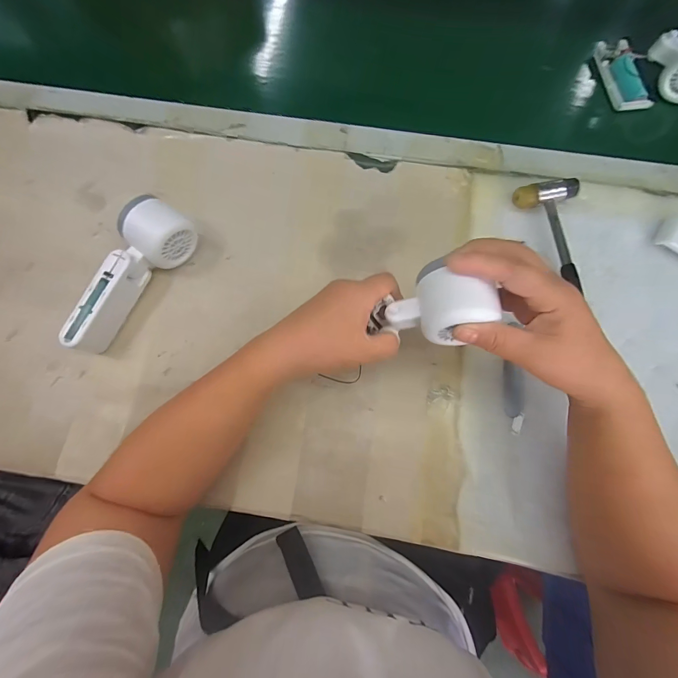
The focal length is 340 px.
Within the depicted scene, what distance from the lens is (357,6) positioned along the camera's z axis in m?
0.867

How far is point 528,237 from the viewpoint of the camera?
0.370m

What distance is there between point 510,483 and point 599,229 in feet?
0.950

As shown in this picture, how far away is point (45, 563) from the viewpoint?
0.688ft

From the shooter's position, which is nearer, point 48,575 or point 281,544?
point 48,575

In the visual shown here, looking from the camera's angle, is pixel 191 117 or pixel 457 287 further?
pixel 191 117

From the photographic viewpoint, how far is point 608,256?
0.370m

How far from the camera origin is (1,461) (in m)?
0.333

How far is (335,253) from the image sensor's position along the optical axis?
375mm

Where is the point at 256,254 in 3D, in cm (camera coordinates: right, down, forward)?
(-9.4, -9.5, 38.5)

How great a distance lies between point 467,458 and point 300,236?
287mm

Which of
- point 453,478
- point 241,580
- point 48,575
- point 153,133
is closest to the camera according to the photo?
point 48,575

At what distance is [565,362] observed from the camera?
0.229 metres

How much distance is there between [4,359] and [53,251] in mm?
126

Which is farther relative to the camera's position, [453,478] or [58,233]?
[58,233]

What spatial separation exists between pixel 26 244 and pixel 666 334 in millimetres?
698

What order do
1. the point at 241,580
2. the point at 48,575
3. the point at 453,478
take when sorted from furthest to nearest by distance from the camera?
1. the point at 241,580
2. the point at 453,478
3. the point at 48,575

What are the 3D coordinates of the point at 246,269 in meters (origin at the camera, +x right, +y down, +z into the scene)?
(-0.103, -0.078, 0.382)

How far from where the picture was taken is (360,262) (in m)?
0.375

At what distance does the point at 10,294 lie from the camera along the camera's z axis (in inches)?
14.66

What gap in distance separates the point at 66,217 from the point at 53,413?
221 mm

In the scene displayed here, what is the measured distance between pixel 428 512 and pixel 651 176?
0.457 m

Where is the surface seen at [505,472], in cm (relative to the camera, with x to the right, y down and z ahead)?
(15.6, 12.6, 32.1)
